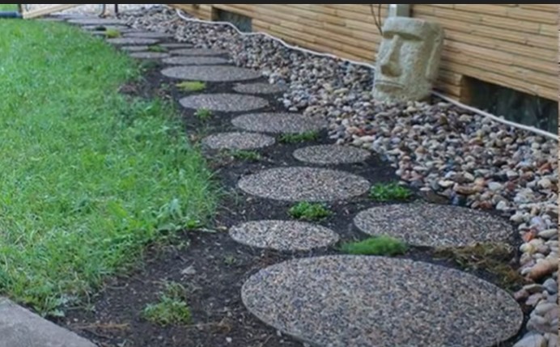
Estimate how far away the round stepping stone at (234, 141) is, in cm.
316.0
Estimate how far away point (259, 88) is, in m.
4.19
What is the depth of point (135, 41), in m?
5.71
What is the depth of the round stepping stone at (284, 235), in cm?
220.9
